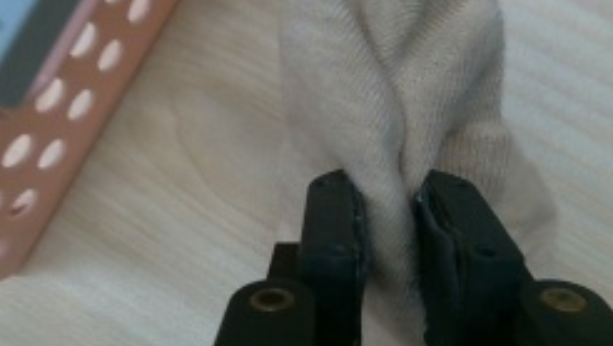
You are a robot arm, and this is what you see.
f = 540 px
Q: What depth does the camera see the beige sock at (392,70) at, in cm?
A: 10.8 centimetres
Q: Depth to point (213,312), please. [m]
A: 0.164 metres
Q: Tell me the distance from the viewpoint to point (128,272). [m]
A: 0.166 metres
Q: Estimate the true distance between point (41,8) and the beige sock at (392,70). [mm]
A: 62 millimetres
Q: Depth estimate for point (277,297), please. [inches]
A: 2.9 inches
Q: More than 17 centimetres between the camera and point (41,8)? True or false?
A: false
